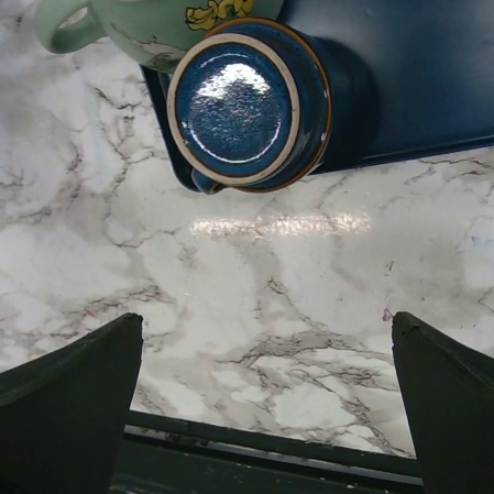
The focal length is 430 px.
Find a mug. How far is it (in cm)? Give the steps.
Position in the image: (264, 98)
Edge pixels: (232, 21), (302, 177)
Size in pixels = sqrt((302 - 232)**2 + (177 - 21)**2) = 171 px
Physical size ~ 6.0 cm
Depth = focal length * physical size / size in pixels = 430 * 6.0 / 171 = 15.1 cm
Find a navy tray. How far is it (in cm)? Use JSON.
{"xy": [470, 72], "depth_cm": 19.1}
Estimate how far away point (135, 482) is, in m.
0.398
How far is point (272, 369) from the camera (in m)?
0.294
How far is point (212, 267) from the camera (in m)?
0.276
